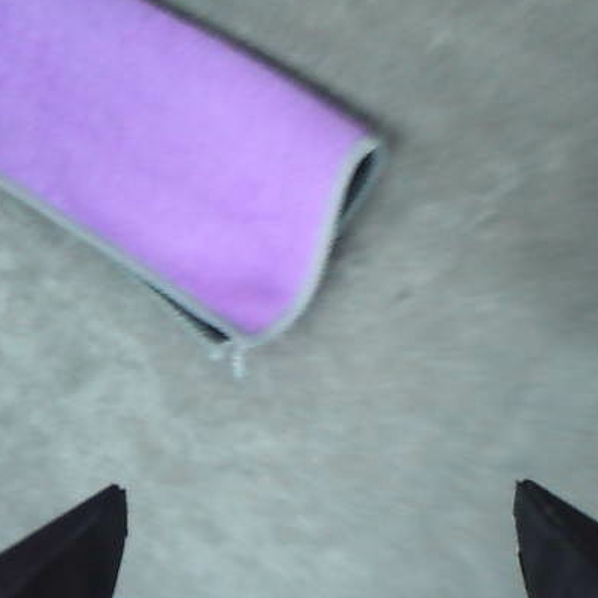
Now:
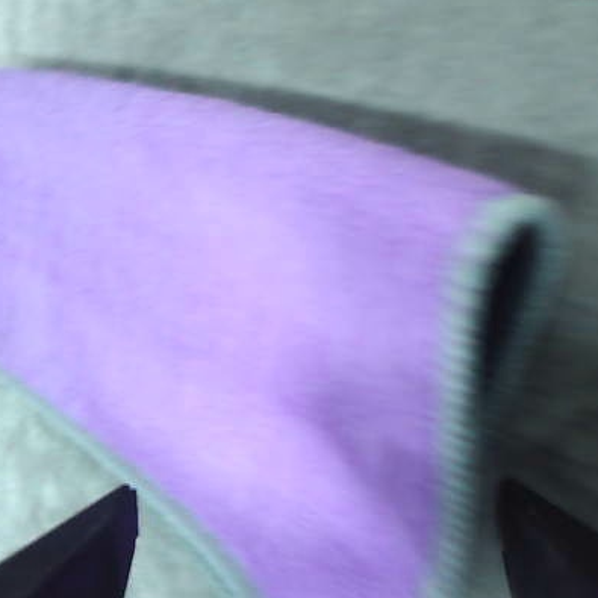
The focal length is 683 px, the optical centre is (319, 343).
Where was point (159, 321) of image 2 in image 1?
[142, 155]
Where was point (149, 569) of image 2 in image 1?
[99, 309]
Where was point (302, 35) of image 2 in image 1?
[269, 15]
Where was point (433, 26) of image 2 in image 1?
[343, 42]
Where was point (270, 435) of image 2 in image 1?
[217, 229]
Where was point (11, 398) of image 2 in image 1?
out of view
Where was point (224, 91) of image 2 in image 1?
[210, 26]
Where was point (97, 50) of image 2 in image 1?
out of view
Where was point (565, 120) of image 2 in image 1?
[392, 109]
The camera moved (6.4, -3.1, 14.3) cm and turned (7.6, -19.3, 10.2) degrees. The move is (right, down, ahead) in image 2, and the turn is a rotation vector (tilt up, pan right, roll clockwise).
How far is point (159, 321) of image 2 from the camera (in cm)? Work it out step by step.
Match in image 1: (142, 155)
Lens distortion: small
Corrected for the turn = (142, 155) rotated by (-7.6, 19.3, -10.2) degrees = (356, 267)
Shift in x = 356 − 159 = 197 px
Pixels from centre = 356 − 319 = 37 px
Depth = (focal length × move right − pixels from centre × move ahead) / shift = (683 × 6.4 − 37 × 14.3) / 197 = (4371.2 − 529.1) / 197 = 3842.1 / 197 = 19.5 cm
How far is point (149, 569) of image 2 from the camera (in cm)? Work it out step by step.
Match in image 1: (99, 309)
Lens distortion: small
Corrected for the turn = (99, 309) rotated by (-7.6, 19.3, -10.2) degrees = (340, 417)
Shift in x = 340 − 149 = 191 px
Pixels from centre = 340 − 319 = 21 px
Depth = (focal length × move right − pixels from centre × move ahead) / shift = (683 × 6.4 − 21 × 14.3) / 191 = (4371.2 − 300.3) / 191 = 4070.9 / 191 = 21.3 cm
